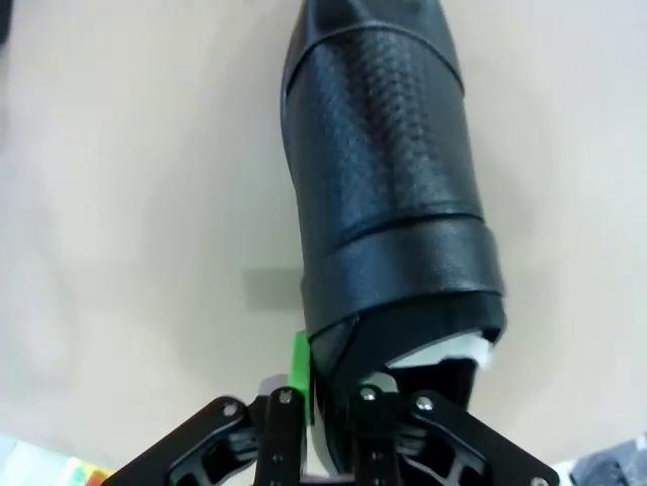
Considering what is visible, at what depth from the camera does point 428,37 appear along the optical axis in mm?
117

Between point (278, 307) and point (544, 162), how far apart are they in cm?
18.2

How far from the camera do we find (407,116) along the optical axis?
0.109 meters

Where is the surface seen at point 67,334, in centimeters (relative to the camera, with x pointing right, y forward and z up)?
(-19.7, 22.7, -6.9)

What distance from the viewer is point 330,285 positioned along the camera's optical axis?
109 millimetres

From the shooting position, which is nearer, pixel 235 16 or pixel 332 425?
pixel 332 425

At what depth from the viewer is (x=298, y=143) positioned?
127 mm

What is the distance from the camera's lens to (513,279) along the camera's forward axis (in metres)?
0.210

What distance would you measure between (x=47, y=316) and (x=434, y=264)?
0.280 m

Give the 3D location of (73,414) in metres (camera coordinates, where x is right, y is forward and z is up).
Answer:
(-0.232, 0.257, -0.158)

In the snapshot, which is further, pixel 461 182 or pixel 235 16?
pixel 235 16

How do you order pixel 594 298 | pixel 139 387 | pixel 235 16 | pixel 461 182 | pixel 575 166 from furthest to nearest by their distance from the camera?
pixel 139 387 > pixel 594 298 > pixel 575 166 > pixel 235 16 > pixel 461 182

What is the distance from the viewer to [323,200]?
0.376ft

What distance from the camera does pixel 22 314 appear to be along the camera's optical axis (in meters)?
0.223

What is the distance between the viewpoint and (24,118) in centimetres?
17.7

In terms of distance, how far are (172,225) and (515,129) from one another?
204 mm

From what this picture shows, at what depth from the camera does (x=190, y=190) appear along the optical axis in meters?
0.194

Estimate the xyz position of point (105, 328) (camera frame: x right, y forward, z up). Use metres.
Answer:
(-0.155, 0.224, -0.060)

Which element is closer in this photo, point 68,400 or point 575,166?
point 575,166

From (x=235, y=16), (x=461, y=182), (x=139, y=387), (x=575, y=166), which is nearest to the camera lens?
(x=461, y=182)

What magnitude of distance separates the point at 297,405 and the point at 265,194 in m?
0.124

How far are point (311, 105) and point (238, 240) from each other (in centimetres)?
10.4

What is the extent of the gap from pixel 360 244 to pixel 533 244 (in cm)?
15.4
